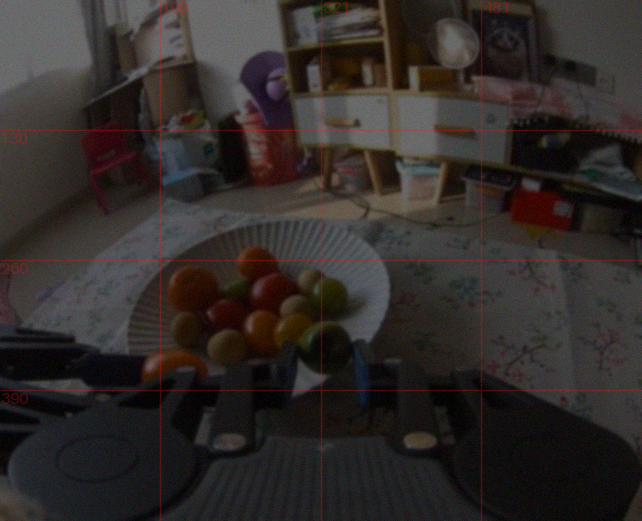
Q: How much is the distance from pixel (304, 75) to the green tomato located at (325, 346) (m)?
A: 1.200 m or so.
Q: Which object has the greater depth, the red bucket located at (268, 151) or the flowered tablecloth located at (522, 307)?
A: My answer is the red bucket.
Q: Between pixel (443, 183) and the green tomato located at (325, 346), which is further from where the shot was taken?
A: That would be pixel (443, 183).
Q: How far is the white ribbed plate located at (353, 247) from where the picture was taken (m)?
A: That's 0.275 m.
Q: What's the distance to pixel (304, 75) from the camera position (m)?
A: 1.079 m or so.
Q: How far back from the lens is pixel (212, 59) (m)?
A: Around 1.429 m.
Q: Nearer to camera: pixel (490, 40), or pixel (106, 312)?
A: Pixel (106, 312) is nearer.
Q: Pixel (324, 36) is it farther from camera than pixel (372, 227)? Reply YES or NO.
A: YES
